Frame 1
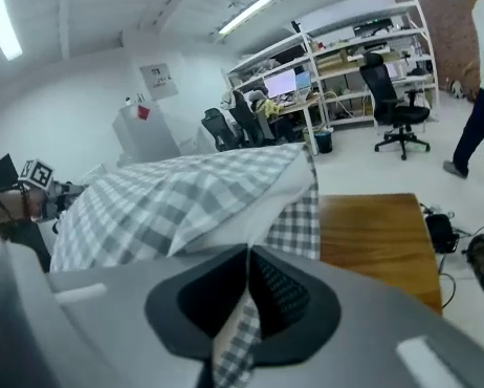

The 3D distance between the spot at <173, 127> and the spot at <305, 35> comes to 2.49 meters.
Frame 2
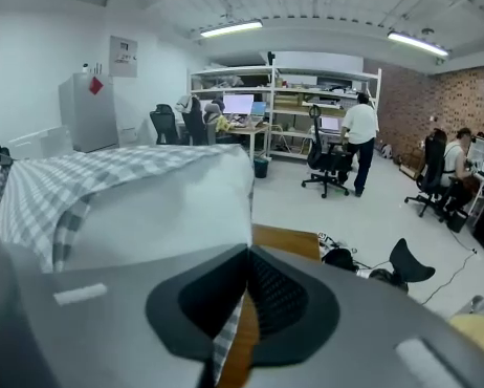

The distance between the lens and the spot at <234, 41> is 2.44 meters.
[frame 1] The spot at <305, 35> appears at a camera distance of 1.56 meters.
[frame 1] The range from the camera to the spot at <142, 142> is 1.55 meters.
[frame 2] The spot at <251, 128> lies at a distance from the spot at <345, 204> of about 1.55 meters.
